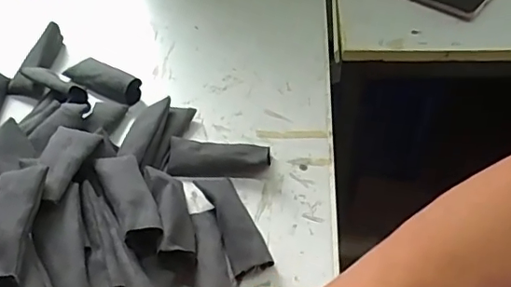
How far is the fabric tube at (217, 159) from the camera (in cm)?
52.8
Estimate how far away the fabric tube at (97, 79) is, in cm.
61.1
